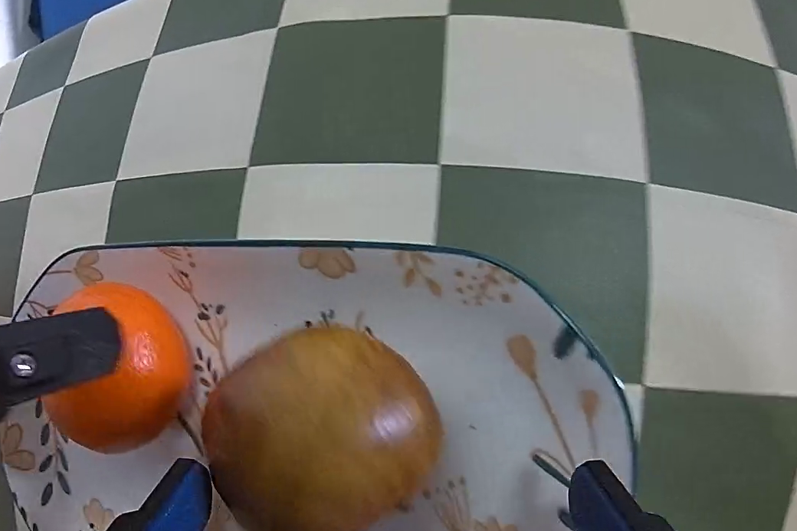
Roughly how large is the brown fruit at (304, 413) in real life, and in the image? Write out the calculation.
Real span: about 5.3 cm
Edges: (259, 349), (378, 519)
Apparent span = sqrt((378 - 259)^2 + (519 - 349)^2) = 208 px
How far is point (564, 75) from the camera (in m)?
0.160
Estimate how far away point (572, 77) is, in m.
0.159
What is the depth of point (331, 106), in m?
0.178
